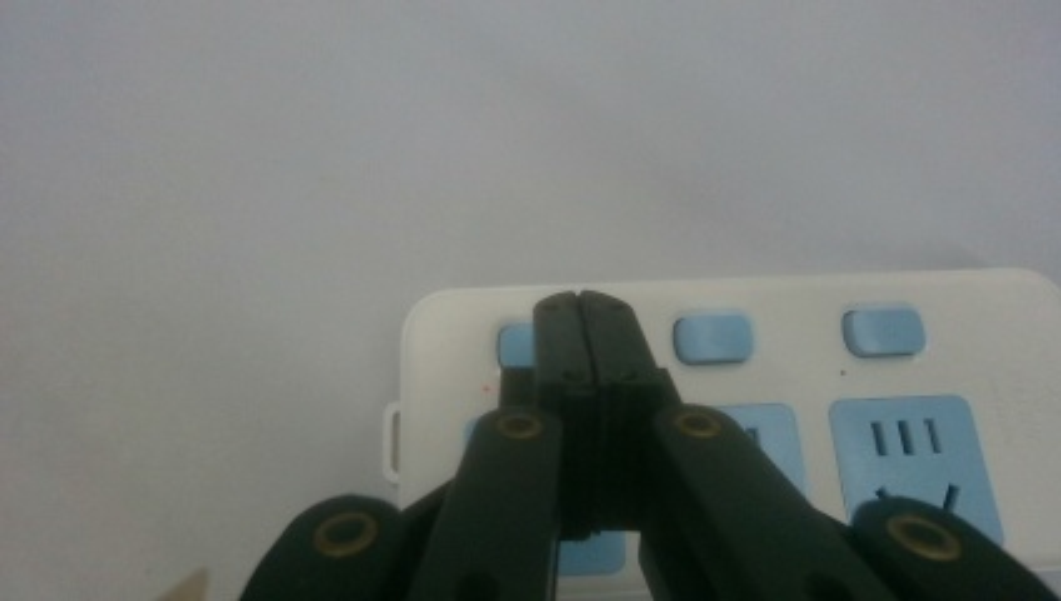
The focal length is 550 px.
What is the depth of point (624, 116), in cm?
18.1
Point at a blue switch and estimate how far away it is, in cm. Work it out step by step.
Pixel: (882, 329)
Edges: (844, 334), (921, 329)
Size in pixels = √((921 - 844)² + (334 - 329)²) = 77 px
True size ≈ 1.9 cm
Distance from the camera = focal length · true size / size in pixels = 550 · 1.9 / 77 = 13.6 cm
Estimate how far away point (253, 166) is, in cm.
17.2
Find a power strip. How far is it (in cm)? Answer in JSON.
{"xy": [882, 371], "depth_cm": 12.9}
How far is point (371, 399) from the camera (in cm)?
15.4
